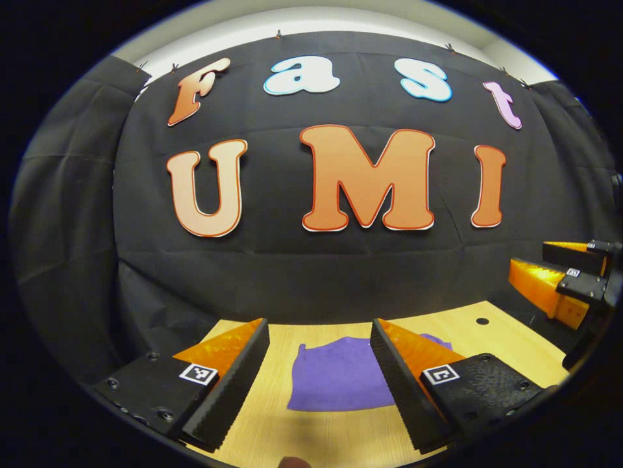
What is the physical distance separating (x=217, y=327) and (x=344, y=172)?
800 mm

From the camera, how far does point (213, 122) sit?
1.962ft

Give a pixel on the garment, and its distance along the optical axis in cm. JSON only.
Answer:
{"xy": [339, 377], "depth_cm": 43.7}

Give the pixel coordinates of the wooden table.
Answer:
(487, 335)

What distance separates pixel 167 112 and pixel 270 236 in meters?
0.834

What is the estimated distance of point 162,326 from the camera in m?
0.701

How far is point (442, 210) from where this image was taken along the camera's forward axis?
0.562m

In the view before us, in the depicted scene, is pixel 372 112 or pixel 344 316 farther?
pixel 344 316

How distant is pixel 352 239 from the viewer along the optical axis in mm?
614

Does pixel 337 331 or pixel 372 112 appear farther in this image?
pixel 337 331

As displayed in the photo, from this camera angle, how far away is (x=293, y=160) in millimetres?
591

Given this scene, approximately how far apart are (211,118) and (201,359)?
2.704ft

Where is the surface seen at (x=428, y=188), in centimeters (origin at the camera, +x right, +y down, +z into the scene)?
(36.1, -16.1, 55.7)

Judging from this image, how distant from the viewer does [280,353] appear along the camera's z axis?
562 millimetres

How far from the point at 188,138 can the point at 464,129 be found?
1.017 meters

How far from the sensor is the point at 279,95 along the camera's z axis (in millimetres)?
559

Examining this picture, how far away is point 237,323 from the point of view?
0.742 metres

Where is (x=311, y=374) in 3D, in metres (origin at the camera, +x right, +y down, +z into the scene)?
(-0.005, 0.442, 0.456)
